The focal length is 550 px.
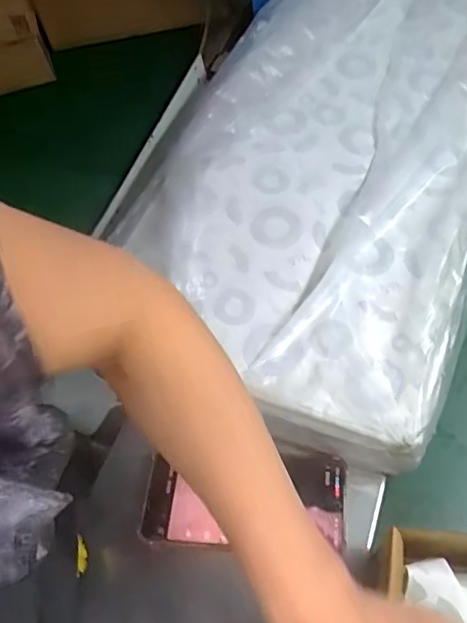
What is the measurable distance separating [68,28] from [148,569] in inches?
31.64

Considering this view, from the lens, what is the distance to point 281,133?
58.0 centimetres

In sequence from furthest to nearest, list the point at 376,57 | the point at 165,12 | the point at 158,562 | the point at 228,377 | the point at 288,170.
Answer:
the point at 165,12 > the point at 376,57 > the point at 288,170 > the point at 158,562 > the point at 228,377

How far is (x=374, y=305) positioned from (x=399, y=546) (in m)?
0.192

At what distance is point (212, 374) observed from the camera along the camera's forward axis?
0.313 metres

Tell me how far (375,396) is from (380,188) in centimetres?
21.2

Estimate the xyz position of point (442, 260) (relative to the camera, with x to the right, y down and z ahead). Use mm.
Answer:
(182, -44, 471)

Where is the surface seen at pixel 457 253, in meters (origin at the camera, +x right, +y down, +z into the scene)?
(0.198, -0.051, 0.475)

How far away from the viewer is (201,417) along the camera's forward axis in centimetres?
31.4

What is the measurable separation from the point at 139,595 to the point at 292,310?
26.4cm

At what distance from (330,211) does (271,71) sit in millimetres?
208

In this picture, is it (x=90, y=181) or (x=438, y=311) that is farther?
(x=90, y=181)

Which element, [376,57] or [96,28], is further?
[96,28]

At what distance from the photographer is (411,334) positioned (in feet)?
1.472

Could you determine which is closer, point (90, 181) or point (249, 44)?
point (249, 44)

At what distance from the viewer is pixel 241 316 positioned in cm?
47.9

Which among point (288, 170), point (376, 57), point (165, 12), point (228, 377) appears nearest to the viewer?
point (228, 377)

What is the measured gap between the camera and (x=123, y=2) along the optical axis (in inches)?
34.14

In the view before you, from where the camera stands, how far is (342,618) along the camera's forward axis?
10.80 inches

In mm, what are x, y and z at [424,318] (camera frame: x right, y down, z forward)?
(158, 6, 448)

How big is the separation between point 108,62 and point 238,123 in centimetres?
48.1

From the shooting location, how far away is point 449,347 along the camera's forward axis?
449 millimetres

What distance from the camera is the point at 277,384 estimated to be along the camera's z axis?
1.427ft
